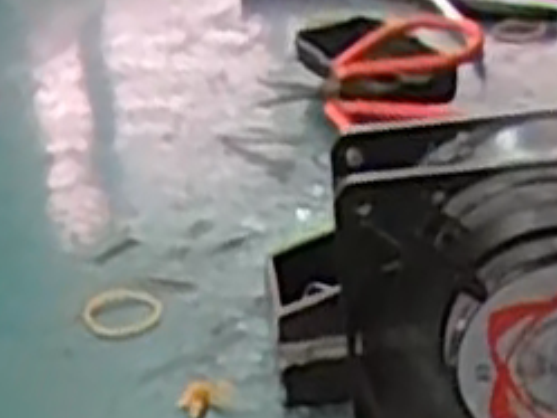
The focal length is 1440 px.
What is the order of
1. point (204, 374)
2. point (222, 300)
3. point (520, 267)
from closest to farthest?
point (520, 267)
point (204, 374)
point (222, 300)

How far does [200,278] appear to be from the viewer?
59.9 centimetres

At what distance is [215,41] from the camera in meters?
0.907

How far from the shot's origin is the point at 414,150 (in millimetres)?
415

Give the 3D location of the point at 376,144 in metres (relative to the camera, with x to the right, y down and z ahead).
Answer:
(0.028, -0.018, 0.406)

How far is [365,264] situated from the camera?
1.295ft

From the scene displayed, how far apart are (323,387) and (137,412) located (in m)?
0.070

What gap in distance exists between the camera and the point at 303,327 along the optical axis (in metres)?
0.504

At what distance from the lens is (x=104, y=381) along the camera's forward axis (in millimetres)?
540

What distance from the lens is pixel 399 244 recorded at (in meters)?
0.383

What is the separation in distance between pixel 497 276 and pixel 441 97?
13.34 inches

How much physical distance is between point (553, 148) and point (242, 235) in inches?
10.21

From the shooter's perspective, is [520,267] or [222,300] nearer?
[520,267]

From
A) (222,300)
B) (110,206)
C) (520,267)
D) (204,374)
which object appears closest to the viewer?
(520,267)

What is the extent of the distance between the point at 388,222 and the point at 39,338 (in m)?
0.235

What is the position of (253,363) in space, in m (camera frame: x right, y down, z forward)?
(-0.009, 0.057, 0.528)

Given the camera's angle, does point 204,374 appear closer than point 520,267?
No

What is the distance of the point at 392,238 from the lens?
0.381 m

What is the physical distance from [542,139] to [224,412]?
0.555ft

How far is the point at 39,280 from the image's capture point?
24.22 inches

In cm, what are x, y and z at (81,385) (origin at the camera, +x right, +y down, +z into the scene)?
(-7.4, 6.6, 53.9)

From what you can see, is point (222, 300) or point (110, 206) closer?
point (222, 300)

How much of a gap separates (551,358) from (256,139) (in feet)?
1.172
